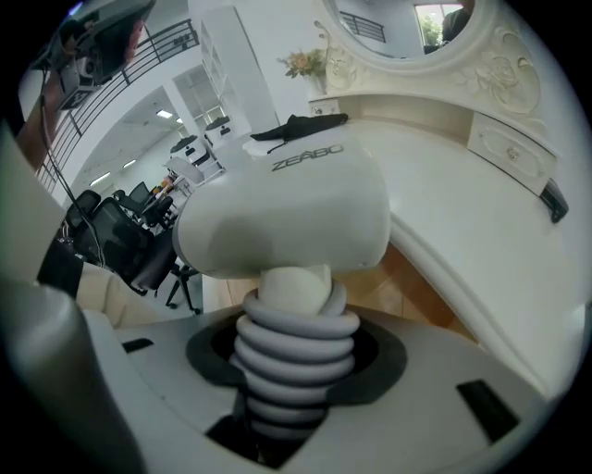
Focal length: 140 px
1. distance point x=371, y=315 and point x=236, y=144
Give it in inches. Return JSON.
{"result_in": 50}
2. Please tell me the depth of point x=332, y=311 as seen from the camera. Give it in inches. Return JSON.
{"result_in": 3}
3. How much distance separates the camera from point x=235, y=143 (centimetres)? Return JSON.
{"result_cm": 95}
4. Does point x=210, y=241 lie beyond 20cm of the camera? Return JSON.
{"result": false}
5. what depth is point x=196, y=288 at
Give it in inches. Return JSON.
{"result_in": 47}
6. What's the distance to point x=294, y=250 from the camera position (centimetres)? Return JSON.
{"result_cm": 7}
